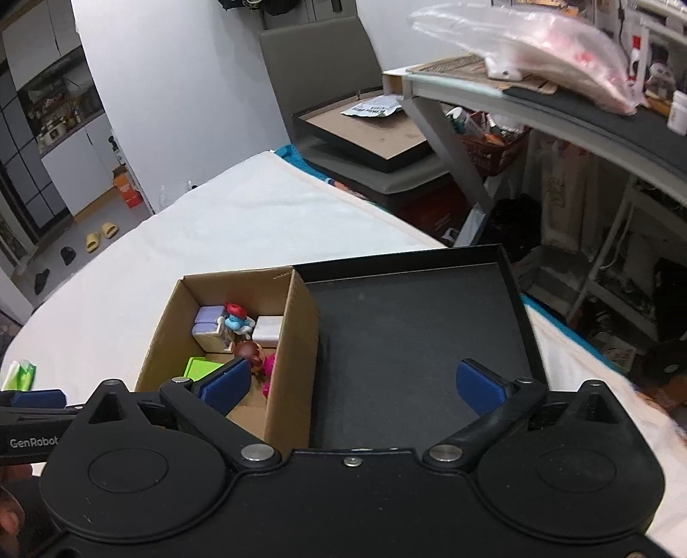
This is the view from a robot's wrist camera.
distance camera the black tray at (412, 335)
In centimetres, please. A rough figure will do.
34 cm.
From where this photo was taken, how far away is the spot at (318, 9) in centimetres? A rough figure will do.
87 cm.
Please compute the straight-line distance between the black tray at (412, 335) and the spot at (599, 194). In centimetres, please. A rough figure will do.
47 cm.
